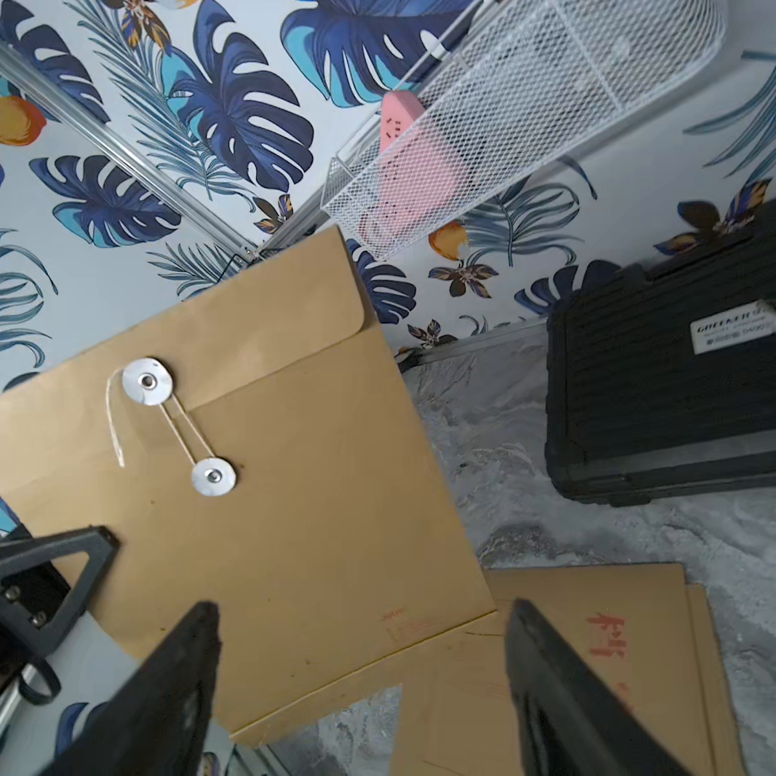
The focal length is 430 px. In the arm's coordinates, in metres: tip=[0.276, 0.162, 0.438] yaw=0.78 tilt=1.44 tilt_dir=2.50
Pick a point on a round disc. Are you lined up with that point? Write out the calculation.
Round disc: pixel (147, 381)
Going straight down, the gripper lands: below the image
Offset right in the image: about -0.101 m
Offset up in the image: about 0.127 m
Image right, in the arm's axes = (cos(yaw), sin(yaw)) = (cos(0.78), sin(0.78)) = (0.711, 0.703)
Image up, in the arm's axes = (-sin(yaw), cos(yaw)) = (-0.703, 0.711)
Move = offset right * image right + offset up * image up = -0.101 * (0.711, 0.703) + 0.127 * (-0.703, 0.711) = (-0.161, 0.019) m
Goal = tip + move = (0.276, 0.162) + (-0.161, 0.019) = (0.115, 0.181) m
Length of the move = sqrt((-0.161)^2 + 0.019^2) = 0.162 m
Lined up (within 0.02 m)? 0.162 >= 0.02, so no
